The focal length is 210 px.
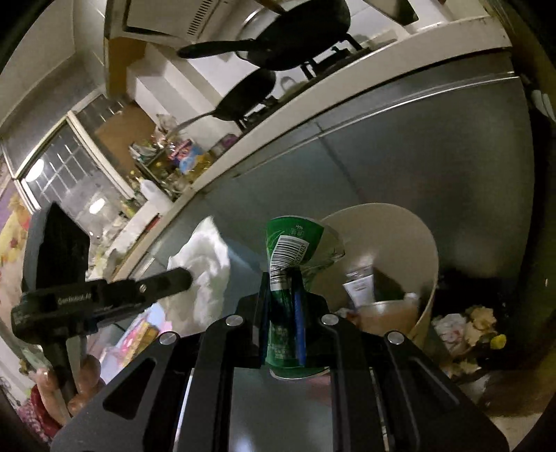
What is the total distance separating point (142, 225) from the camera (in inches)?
45.60

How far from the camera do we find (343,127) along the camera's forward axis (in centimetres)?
30.9

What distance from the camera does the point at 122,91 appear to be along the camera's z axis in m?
1.067

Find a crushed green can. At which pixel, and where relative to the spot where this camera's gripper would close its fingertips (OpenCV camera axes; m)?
(299, 240), offset (0.009, -0.029, -0.015)

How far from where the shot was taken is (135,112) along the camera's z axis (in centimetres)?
124.3

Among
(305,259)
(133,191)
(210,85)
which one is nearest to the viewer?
(305,259)

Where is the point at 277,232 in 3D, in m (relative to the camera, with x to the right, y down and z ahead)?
(-0.002, 0.003, 0.117)

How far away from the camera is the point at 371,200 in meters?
0.392

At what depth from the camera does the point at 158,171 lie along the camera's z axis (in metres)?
1.190

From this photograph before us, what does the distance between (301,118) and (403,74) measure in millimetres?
191

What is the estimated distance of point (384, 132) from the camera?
26.9 cm

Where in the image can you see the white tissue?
[205, 268]

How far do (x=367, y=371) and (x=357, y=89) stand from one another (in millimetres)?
306

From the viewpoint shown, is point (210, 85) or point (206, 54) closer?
point (206, 54)

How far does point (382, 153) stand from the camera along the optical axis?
0.987 feet

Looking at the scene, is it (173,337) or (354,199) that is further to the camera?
(354,199)

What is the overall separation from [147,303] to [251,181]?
0.519 m

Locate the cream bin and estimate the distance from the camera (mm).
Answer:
(414, 240), 187 mm

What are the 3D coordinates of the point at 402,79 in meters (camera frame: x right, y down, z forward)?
(0.155, -0.188, 0.190)

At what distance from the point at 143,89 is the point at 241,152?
3.963ft
